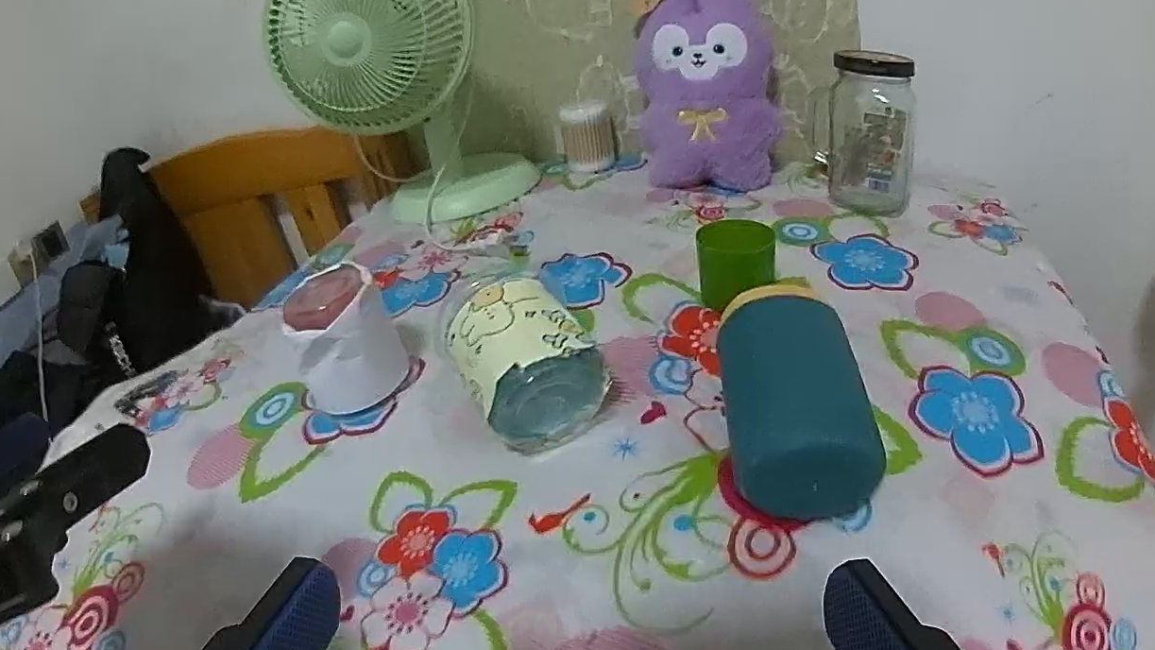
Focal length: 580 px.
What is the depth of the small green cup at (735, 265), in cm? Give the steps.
Physical size ≈ 4.8 cm
Endpoints: (698, 266), (775, 265)
Size in pixels = √((775 - 698)² + (266 - 265)²) = 77 px
Depth = focal length × physical size / size in pixels = 580 × 4.8 / 77 = 36.2 cm
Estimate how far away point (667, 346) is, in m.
0.341
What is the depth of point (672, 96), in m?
0.490
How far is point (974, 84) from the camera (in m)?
0.443
